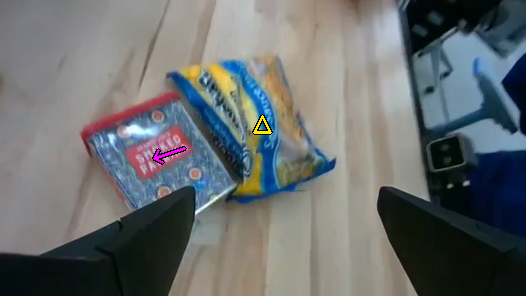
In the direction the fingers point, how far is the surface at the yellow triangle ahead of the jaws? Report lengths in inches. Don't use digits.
Five inches

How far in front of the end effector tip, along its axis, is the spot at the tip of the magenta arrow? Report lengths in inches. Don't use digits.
Two inches

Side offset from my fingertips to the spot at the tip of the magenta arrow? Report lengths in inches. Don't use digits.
Left: three inches

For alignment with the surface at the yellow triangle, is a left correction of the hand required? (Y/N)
Y

